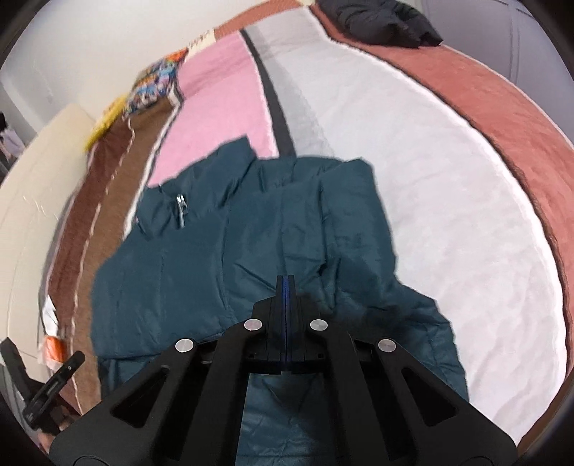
Depth-wise, which is further back, point (230, 274) or point (224, 186)? Point (224, 186).
How far away does point (352, 215) sit from the point where this was shot? Around 20.9 centimetres.
Which sits in front relative to the camera, point (397, 286) or point (414, 194)? Point (397, 286) is the nearer one.
Give me the range from the camera to point (211, 347). I'd estimate 7.3 centimetres.
Find the real distance, not the image one, between point (414, 194) and point (211, 347). Approximately 25.5 centimetres.
What's the camera depth reading for point (432, 357)? Approximately 13.8 centimetres.
Determine the distance from point (230, 274) to point (397, 286). Straight line: 15.2 centimetres.
